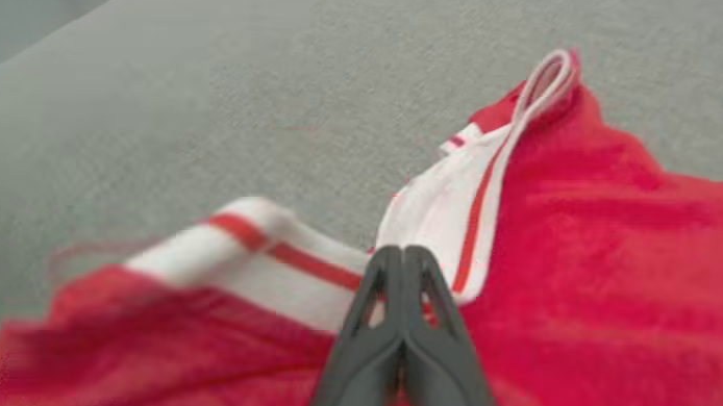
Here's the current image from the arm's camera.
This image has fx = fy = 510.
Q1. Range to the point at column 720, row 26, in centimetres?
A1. 22.3cm

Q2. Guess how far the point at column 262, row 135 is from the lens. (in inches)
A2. 9.3in

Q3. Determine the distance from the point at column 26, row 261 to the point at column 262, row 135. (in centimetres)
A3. 11.0cm

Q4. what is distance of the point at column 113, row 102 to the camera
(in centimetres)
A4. 29.7cm

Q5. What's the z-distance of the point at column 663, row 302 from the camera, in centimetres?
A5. 11.5cm

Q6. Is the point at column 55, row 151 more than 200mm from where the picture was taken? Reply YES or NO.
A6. YES

